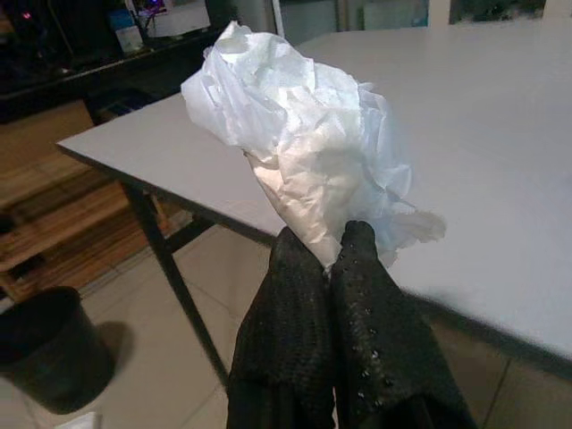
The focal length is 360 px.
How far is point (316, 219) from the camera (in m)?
0.08
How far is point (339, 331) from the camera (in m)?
0.06
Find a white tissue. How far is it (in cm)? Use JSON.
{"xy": [313, 130], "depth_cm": 8.4}
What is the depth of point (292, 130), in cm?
8.5
